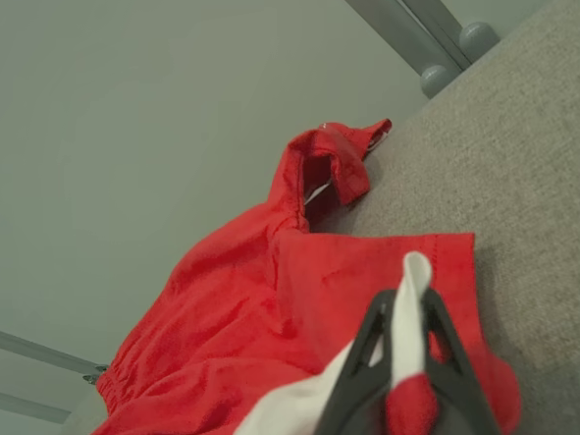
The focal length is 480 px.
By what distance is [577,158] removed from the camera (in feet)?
0.473

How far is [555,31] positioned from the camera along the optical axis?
20.2 centimetres

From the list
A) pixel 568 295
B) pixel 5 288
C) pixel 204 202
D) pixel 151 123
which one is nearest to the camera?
pixel 568 295

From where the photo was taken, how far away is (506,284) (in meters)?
0.139

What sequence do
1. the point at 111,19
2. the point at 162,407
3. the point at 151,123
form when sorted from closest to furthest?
the point at 162,407, the point at 111,19, the point at 151,123

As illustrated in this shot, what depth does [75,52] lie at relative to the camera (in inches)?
23.89

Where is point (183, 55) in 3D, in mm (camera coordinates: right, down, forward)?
(-113, -177, 587)

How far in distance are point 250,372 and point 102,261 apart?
706 mm

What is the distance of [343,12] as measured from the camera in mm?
527

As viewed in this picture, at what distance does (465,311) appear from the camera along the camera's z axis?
5.39 inches

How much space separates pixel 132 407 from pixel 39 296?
785 millimetres

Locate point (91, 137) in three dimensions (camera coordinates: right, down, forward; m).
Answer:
(-0.245, -0.098, 0.686)

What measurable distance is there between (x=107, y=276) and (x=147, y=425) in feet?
2.254

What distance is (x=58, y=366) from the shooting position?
110.9cm

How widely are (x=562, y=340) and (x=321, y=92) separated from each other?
0.510m

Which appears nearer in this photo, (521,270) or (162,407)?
(521,270)

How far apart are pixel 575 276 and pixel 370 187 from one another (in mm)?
143

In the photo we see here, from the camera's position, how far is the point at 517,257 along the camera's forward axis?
0.142 metres

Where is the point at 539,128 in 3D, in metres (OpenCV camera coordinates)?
(0.092, -0.034, 0.169)

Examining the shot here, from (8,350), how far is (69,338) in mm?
128

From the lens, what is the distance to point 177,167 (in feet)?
2.299

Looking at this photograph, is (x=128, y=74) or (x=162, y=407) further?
(x=128, y=74)

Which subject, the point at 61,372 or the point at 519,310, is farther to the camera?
the point at 61,372
